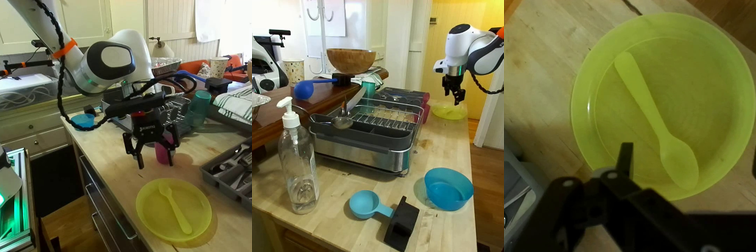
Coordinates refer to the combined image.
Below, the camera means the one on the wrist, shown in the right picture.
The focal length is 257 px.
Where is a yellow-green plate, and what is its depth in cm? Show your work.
Position in the image: (709, 105)
Edges: (580, 68), (750, 136)
Apparent size = sqrt((750 - 580)^2 + (136 - 68)^2) = 183 px
True size: about 18.2 cm
Distance = focal length * true size / apparent size = 257 * 18.2 / 183 = 25.6 cm
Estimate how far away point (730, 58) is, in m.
0.24
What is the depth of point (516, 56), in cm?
32.3
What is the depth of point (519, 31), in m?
0.32
